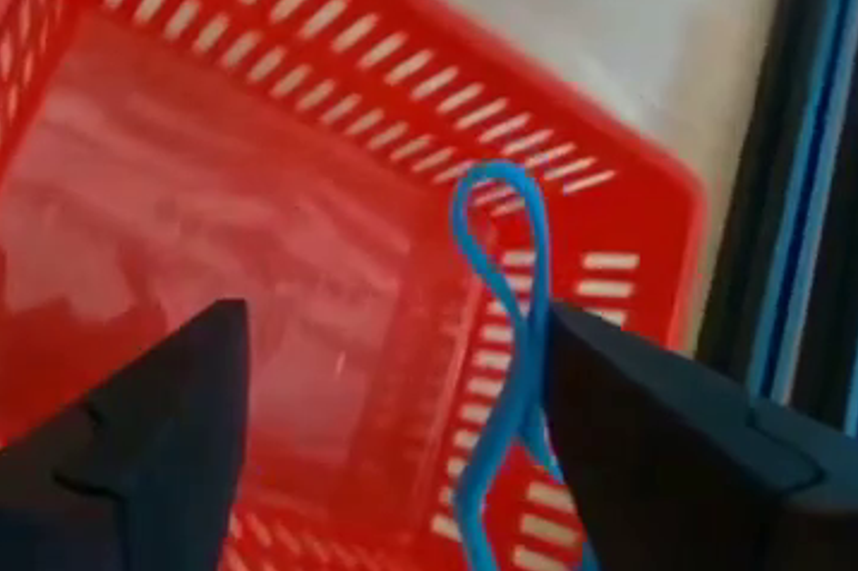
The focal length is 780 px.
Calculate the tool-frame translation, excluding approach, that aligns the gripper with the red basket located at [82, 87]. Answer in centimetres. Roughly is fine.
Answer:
6 cm left, 2 cm up.
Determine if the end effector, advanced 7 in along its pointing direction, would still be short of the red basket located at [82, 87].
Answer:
Nope.
